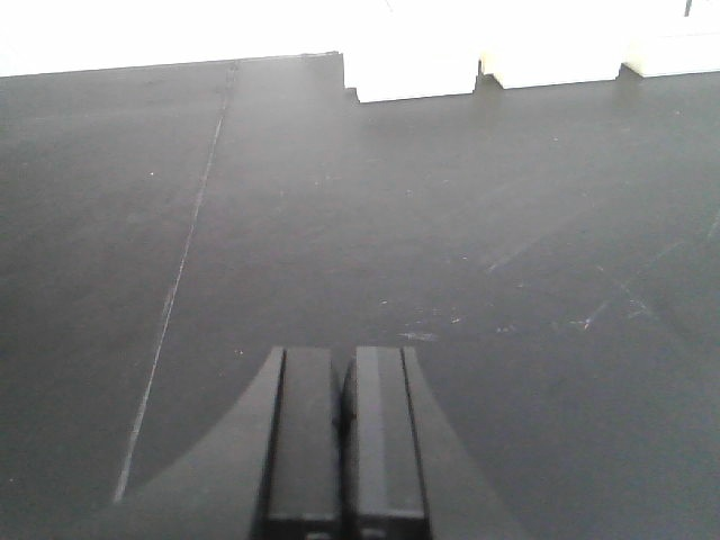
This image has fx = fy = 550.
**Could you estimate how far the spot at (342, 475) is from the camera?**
3.2 in

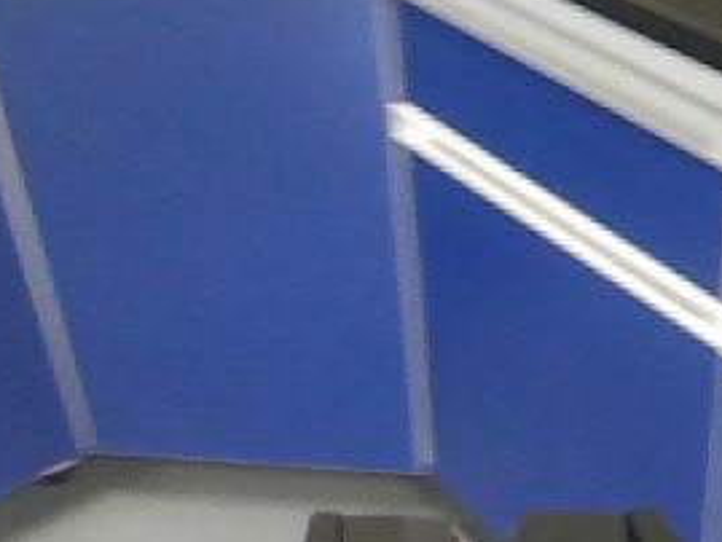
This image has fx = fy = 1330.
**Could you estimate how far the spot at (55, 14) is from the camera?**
45.6 in

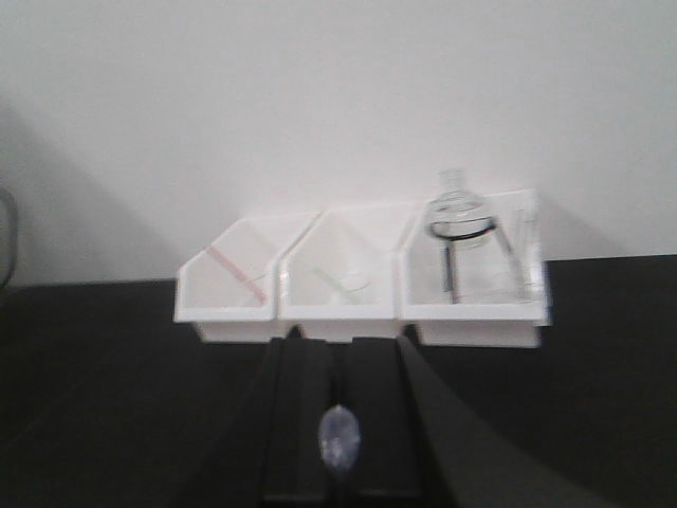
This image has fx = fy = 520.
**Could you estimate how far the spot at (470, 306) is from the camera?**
22.1 in

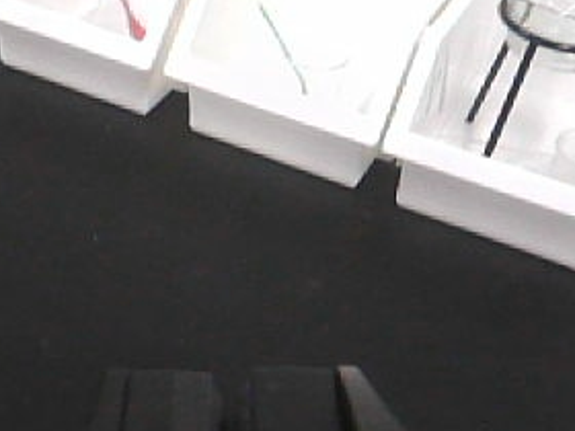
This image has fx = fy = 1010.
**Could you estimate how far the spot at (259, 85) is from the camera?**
25.4 in

